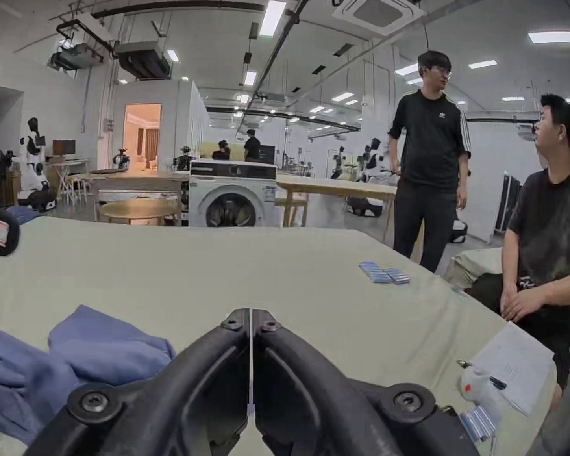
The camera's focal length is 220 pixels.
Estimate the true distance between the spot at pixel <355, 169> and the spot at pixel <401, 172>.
The spot at pixel <355, 169> and the spot at pixel <401, 172> are 5.50 meters apart.
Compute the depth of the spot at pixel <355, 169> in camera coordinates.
The camera's distance to the spot at pixel <355, 169> comes out to 6.51 meters.
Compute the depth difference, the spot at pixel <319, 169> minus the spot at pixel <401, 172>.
The distance from the camera to the spot at pixel <319, 169> exceeds that to the spot at pixel <401, 172> by 6.36 meters.
